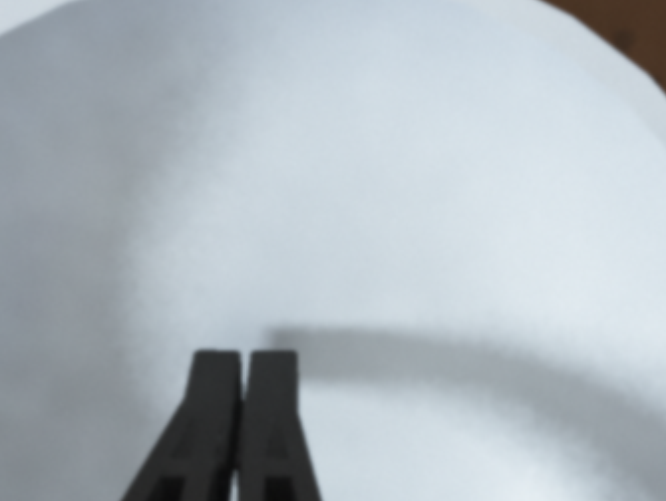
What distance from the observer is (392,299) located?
11.5cm

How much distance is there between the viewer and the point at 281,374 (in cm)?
10.6

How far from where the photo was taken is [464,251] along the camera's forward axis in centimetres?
11.1

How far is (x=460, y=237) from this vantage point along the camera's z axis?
4.34 inches

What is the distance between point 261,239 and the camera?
4.33 inches

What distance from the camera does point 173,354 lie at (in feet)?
0.389
